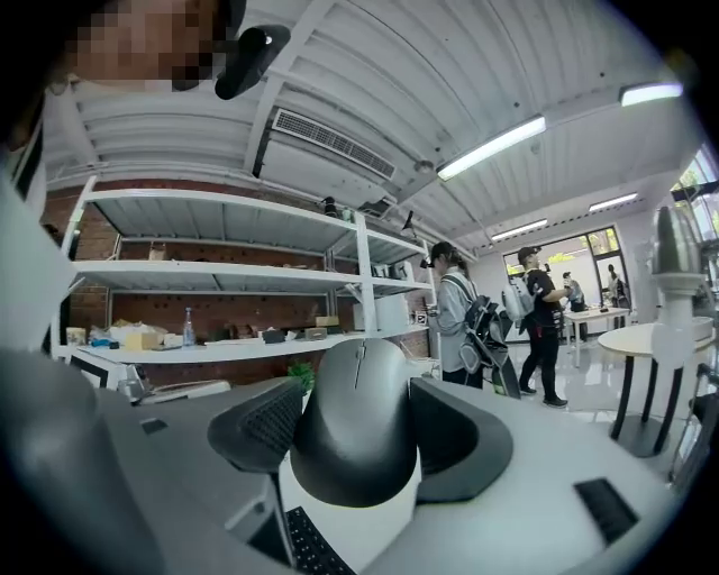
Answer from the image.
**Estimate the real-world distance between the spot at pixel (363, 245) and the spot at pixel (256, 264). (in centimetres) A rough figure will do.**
96 centimetres

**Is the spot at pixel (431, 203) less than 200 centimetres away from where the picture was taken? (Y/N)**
N

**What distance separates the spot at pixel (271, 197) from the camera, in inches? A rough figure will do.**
62 inches

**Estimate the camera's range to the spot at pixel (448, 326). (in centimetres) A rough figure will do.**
93 centimetres

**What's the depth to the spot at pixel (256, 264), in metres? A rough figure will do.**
1.39 metres

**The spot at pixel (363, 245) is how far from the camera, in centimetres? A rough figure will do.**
131 centimetres

